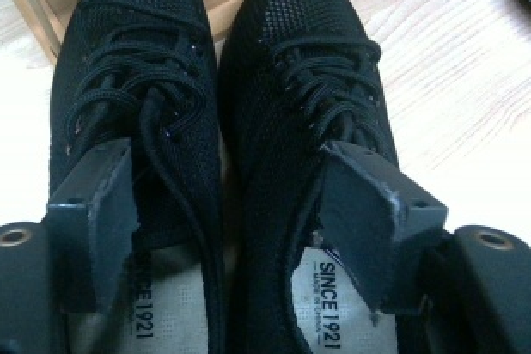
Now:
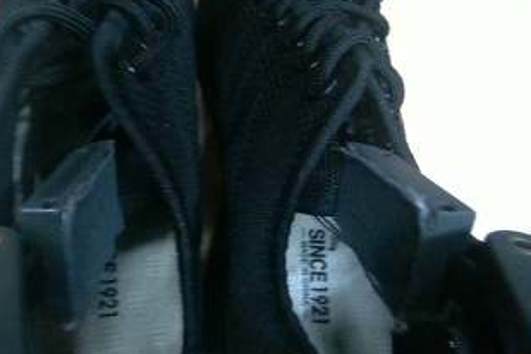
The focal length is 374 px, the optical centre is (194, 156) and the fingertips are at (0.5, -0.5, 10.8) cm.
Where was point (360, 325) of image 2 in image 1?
[369, 351]
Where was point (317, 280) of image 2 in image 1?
[328, 309]
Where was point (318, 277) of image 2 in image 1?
[330, 306]
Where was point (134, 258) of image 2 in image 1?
[167, 286]
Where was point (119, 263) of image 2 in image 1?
[154, 291]
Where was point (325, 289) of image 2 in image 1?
[336, 317]
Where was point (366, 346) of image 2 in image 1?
out of view
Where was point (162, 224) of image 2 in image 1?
[191, 256]
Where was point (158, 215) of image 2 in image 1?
[188, 249]
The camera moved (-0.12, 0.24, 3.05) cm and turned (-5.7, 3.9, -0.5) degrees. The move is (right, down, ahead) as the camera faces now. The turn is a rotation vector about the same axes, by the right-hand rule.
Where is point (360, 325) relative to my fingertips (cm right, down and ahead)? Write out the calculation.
In image 1: (369, 351)
Lens distortion: small
Corrected for the turn = (369, 351) rotated by (5.7, -3.9, 0.5) degrees = (331, 303)
Shift in x = 331 − 360 = -29 px
Pixels from centre = 331 − 194 = 137 px
Depth = (focal length × move right − pixels from centre × move ahead) ÷ shift = (374 × (-0.12) − 137 × 3.05) ÷ (-29) = (-44.88 − 417.85) ÷ (-29) = -462.73 ÷ (-29) = 16.0 cm
Right of the camera = (x − centre x) × depth ÷ focal length = (360 − 194) × 16.0 ÷ 374 = 7.1 cm
Down from the camera = (y − centre y) × depth ÷ focal length = (325 − 156) × 16.0 ÷ 374 = 7.2 cm
Offset = (right, down, depth) − fingertips = (7.1, 7.2, 16.0) − (0.5, -0.5, 10.8) = (6.6, 7.7, 5.2) cm
Between the fingers? no
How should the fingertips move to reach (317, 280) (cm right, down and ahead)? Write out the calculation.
In image 1: (328, 309)
Lens distortion: small
Corrected for the turn = (328, 309) rotated by (5.7, -3.9, 0.5) degrees = (295, 265)
Shift in x = 295 − 317 = -22 px
Pixels from centre = 295 − 194 = 101 px
Depth = (focal length × move right − pixels from centre × move ahead) ÷ shift = (374 × (-0.12) − 101 × 3.05) ÷ (-22) = (-44.88 − 308.05) ÷ (-22) = -352.93 ÷ (-22) = 16.0 cm
Right of the camera = (x − centre x) × depth ÷ focal length = (317 − 194) × 16.0 ÷ 374 = 5.3 cm
Down from the camera = (y − centre y) × depth ÷ focal length = (280 − 156) × 16.0 ÷ 374 = 5.3 cm
Offset = (right, down, depth) − fingertips = (5.3, 5.3, 16.0) − (0.5, -0.5, 10.8) = (4.8, 5.8, 5.2) cm
Between the fingers? no
